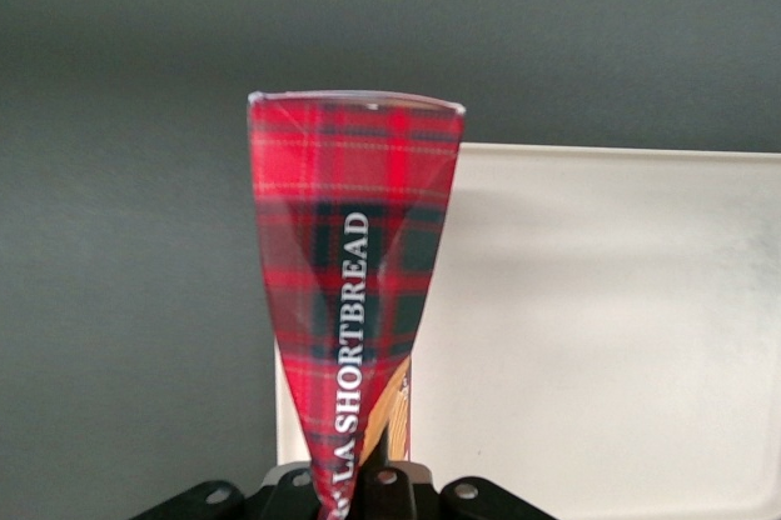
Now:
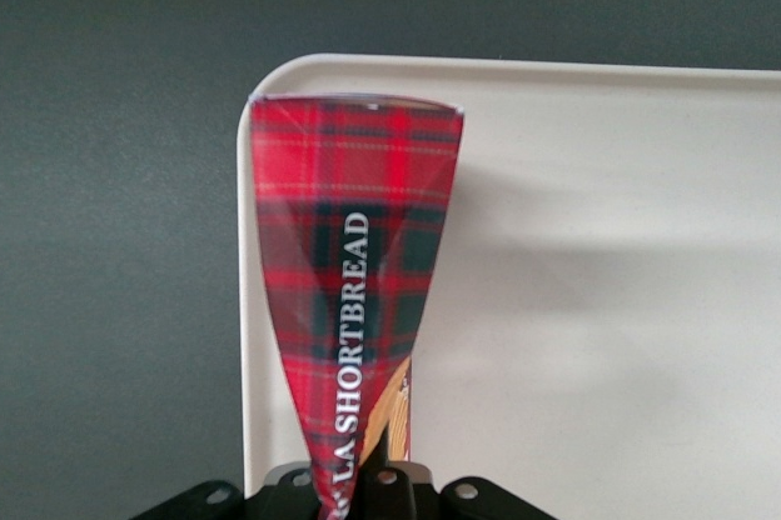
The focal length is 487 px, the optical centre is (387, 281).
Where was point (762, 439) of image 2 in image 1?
[620, 383]
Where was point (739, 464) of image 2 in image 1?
[605, 400]
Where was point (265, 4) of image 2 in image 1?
hidden
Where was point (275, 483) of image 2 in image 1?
on the gripper
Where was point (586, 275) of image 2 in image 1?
[501, 277]
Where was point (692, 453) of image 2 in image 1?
[575, 394]
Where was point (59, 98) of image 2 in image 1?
[144, 165]
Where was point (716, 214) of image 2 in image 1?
[583, 235]
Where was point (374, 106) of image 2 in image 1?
moved
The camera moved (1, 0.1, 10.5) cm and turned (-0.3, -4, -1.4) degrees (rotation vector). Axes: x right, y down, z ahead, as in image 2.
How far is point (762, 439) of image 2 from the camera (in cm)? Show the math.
In image 1: (620, 383)
Lens distortion: small
With the camera's turn undone = (620, 383) rotated by (0.3, 4, 1.4) degrees = (660, 390)
Shift in x = 660 - 762 = -102 px
Pixels from centre = 660 - 387 = 273 px
Depth = (focal length * move right - pixels from centre * move ahead) / shift = (487 * 1 - 273 * 10.5) / (-102) = (487 - 2866.5) / (-102) = -2379.5 / (-102) = 23.3 cm
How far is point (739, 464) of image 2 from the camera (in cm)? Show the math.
In image 1: (605, 400)
Lens distortion: small
With the camera's turn undone = (605, 400) rotated by (0.3, 4, 1.4) degrees = (644, 407)
Shift in x = 644 - 739 = -95 px
Pixels from centre = 644 - 387 = 257 px
Depth = (focal length * move right - pixels from centre * move ahead) / shift = (487 * 1 - 257 * 10.5) / (-95) = (487 - 2698.5) / (-95) = -2211.5 / (-95) = 23.3 cm
